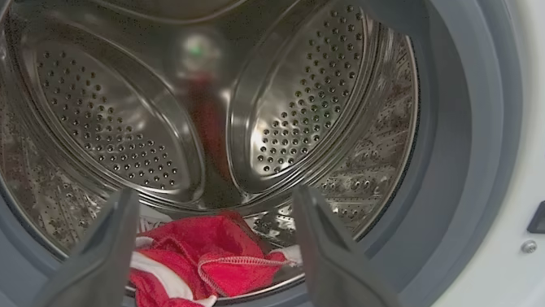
Prompt: Check if point [368, 44] is closer to camera than point [441, 265]. (Y/N)
Response: N.

Prompt: What is the true 3D distance from point [499, 291] to the steel drum at pixel [182, 95], in centimeters?
Response: They're about 42.4 cm apart.

Prompt: Which is further off, point [499, 291] or point [281, 85]?
Response: The more distant is point [281, 85].

Prompt: farther from camera: point [347, 19] or point [284, 168]?
Response: I think point [284, 168].

